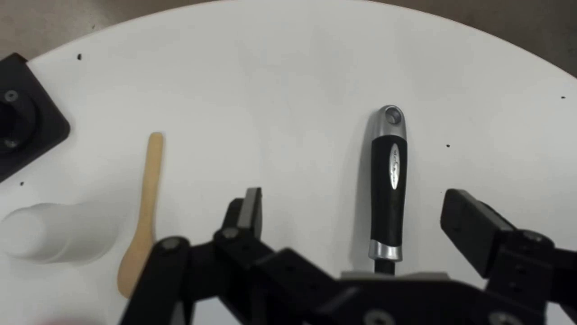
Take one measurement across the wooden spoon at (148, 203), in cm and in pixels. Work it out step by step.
Physical size: about 12.8 cm
Edge pixels: (127, 297), (163, 139)
Size in the image = sqrt((163 - 127)^2 + (297 - 139)^2) = 162 px
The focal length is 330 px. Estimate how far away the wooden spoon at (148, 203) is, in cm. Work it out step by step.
Distance from the camera = focal length * physical size / size in the image = 330 * 12.8 / 162 = 26.1 cm
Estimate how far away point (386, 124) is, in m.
0.283
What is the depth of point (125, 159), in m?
0.277
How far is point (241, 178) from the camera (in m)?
0.282
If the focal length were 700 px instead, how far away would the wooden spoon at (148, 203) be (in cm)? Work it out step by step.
Distance from the camera = focal length * physical size / size in the image = 700 * 12.8 / 162 = 55.3 cm
